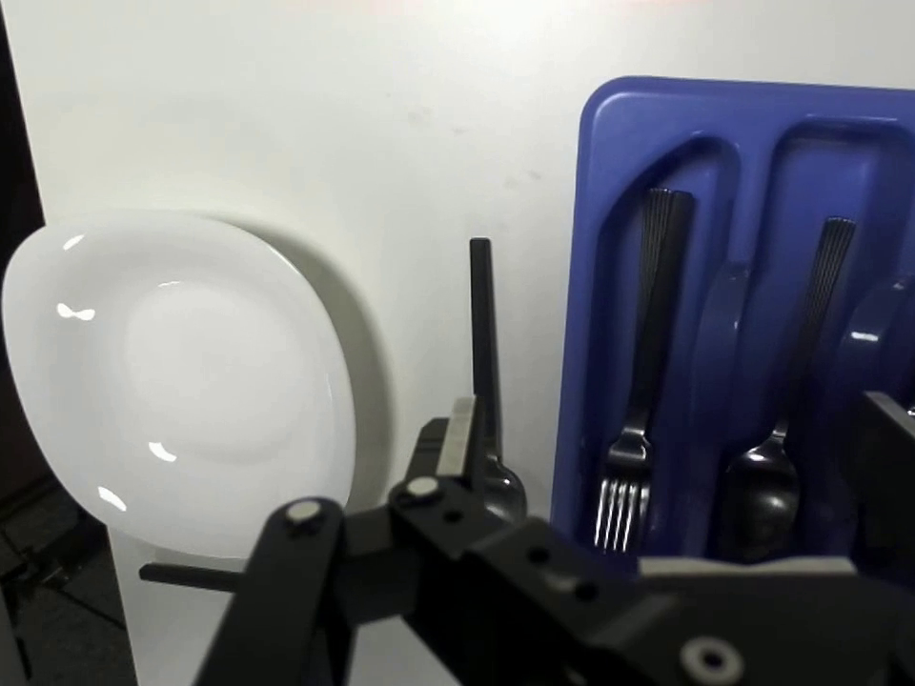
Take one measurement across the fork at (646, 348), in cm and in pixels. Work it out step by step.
Real size ≈ 19.5 cm
Edges: (616, 549), (670, 190)
Size in pixels = √((670 - 616)² + (549 - 190)²) = 363 px
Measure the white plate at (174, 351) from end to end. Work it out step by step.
Real size ≈ 21.3 cm
Edges: (138, 212), (228, 557)
Size in pixels = √((228 - 138)² + (557 - 212)²) = 357 px
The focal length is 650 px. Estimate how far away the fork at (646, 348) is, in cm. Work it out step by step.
Distance = focal length · real size / size in pixels = 650 · 19.5 / 363 = 34.9 cm
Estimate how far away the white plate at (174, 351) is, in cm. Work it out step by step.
Distance = focal length · real size / size in pixels = 650 · 21.3 / 357 = 38.8 cm
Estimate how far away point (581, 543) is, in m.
0.359
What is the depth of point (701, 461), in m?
0.342
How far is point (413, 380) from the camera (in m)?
0.378
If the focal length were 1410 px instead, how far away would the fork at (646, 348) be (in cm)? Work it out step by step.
Distance = focal length · real size / size in pixels = 1410 · 19.5 / 363 = 75.7 cm
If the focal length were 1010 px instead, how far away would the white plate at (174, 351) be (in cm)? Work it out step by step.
Distance = focal length · real size / size in pixels = 1010 · 21.3 / 357 = 60.3 cm
